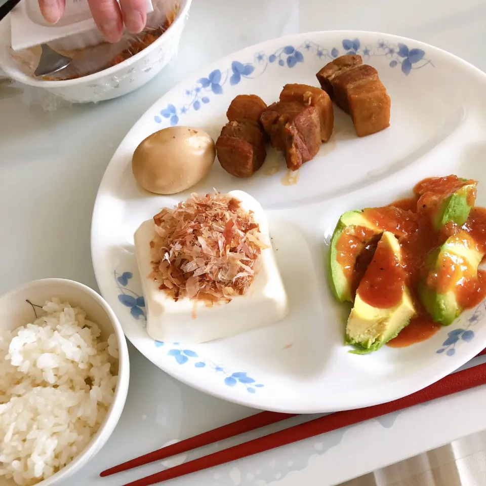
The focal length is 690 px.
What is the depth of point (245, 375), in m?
0.402
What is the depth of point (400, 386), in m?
0.381
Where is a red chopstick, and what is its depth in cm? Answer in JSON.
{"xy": [203, 440], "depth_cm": 39.5}
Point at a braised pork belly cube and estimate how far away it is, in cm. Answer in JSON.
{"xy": [293, 131], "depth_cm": 45.8}
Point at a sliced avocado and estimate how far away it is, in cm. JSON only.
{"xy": [380, 317], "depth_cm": 39.7}
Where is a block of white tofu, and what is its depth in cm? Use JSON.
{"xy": [221, 314], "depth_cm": 41.0}
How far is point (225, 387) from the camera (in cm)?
39.4
